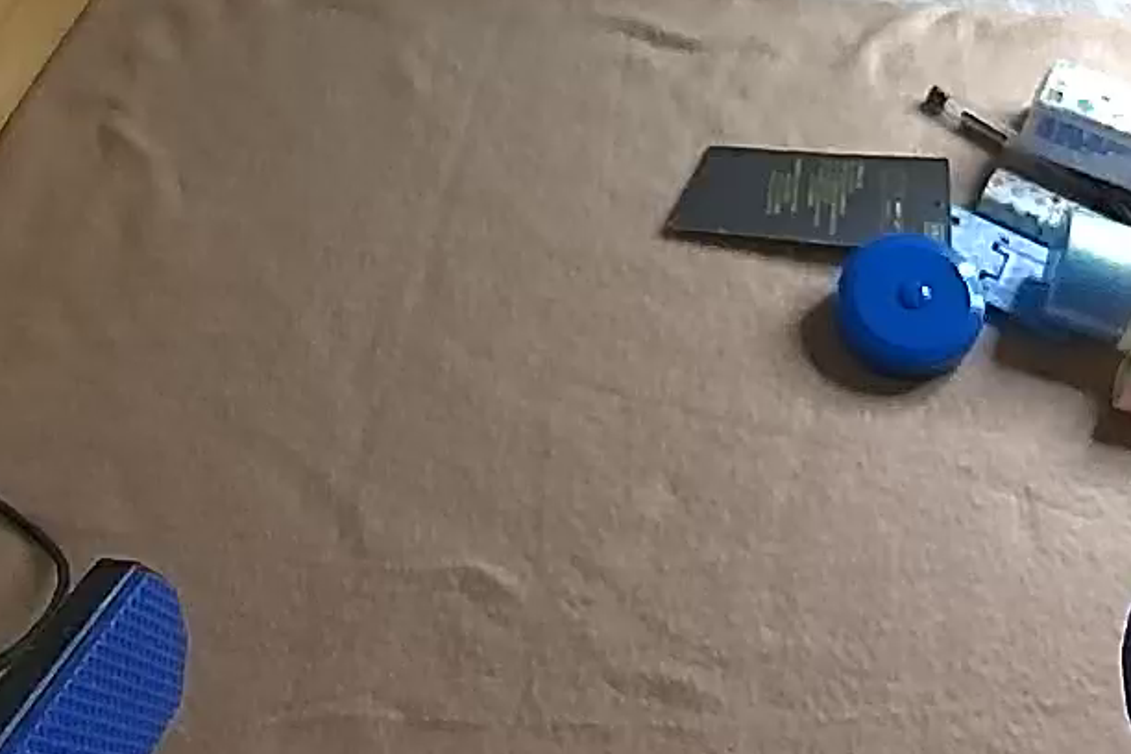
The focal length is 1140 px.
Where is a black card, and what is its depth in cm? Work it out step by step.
Location: (767, 198)
Opposite edges: (684, 191), (950, 205)
Size in pixels = sqrt((950 - 684)^2 + (205 - 191)^2) = 266 px
Real size ≈ 9.7 cm
Depth = focal length * real size / size in pixels = 1140 * 9.7 / 266 = 41.6 cm
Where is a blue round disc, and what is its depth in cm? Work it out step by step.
Location: (902, 289)
Opposite edges: (872, 239), (938, 371)
Size in pixels = sqrt((938 - 872)^2 + (371 - 239)^2) = 148 px
Real size ≈ 5.0 cm
Depth = focal length * real size / size in pixels = 1140 * 5.0 / 148 = 38.5 cm
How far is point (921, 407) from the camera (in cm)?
35.4
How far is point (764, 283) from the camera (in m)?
0.387
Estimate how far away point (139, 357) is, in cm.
35.4
